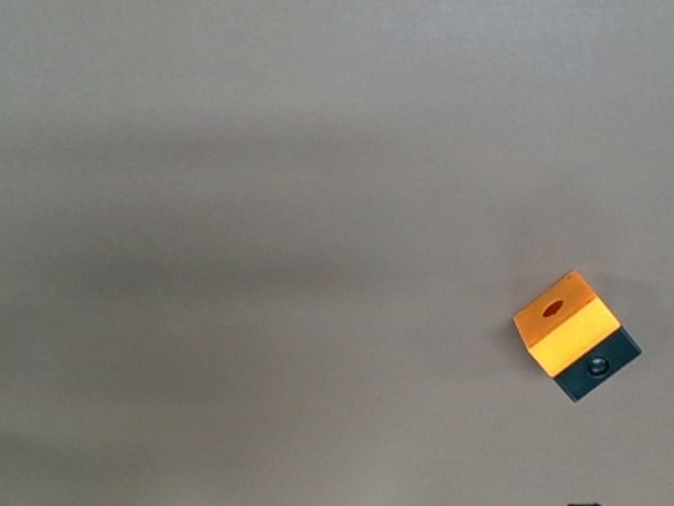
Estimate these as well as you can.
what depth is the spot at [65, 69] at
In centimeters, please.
59.2

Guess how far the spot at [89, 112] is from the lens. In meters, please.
0.600

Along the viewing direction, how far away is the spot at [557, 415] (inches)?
25.6

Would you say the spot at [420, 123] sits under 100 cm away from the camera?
Yep

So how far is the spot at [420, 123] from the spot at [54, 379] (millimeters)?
410

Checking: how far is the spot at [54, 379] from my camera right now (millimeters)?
672

